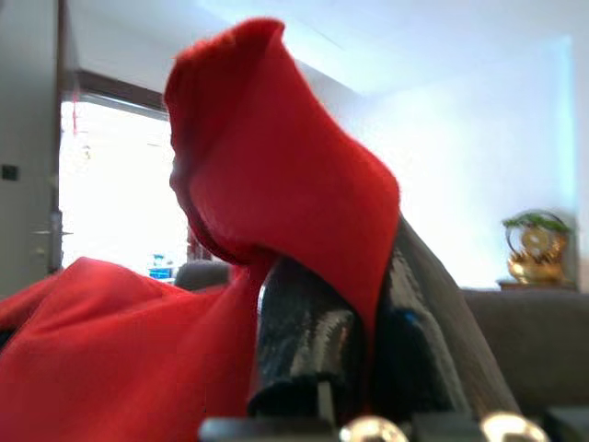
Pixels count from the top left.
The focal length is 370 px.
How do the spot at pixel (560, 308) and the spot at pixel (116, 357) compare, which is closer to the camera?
The spot at pixel (116, 357)
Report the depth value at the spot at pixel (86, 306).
0.124m
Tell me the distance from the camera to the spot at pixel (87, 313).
0.121m
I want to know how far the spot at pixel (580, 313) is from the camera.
0.809m
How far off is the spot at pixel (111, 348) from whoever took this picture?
0.102m
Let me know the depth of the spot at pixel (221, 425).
0.058m
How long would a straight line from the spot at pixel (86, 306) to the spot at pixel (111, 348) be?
0.030m
